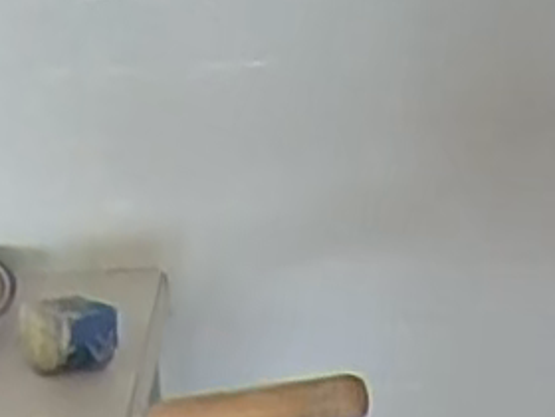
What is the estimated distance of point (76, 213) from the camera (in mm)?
1354

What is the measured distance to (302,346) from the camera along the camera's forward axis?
1.413 metres

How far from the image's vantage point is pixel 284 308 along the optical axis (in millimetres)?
1382

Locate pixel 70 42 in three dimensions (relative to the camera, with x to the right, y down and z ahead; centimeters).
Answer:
(-20.6, -16.5, 117.4)

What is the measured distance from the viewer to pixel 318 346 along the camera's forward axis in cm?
142.1

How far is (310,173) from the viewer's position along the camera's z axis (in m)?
1.239

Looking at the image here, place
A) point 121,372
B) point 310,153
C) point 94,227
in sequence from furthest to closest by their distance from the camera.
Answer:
point 94,227, point 310,153, point 121,372

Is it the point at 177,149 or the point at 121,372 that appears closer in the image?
the point at 121,372

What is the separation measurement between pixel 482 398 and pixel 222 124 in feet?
1.645

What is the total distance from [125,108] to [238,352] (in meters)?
0.376

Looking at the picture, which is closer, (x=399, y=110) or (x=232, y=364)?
(x=399, y=110)

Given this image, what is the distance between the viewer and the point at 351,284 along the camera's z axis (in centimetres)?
136.2

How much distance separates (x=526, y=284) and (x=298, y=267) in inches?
10.15

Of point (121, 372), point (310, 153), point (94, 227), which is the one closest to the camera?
point (121, 372)

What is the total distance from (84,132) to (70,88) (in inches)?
2.17

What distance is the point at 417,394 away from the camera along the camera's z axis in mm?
1434

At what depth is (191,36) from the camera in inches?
43.85

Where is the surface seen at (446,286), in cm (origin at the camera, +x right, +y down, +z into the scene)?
(18.9, 8.8, 132.6)

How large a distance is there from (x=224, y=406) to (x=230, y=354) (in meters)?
0.575

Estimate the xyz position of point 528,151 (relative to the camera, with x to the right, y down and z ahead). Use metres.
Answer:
(0.251, -0.057, 1.188)

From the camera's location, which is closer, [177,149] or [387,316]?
[177,149]

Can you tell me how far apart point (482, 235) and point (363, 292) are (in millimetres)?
168

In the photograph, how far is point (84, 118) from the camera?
123.5 centimetres
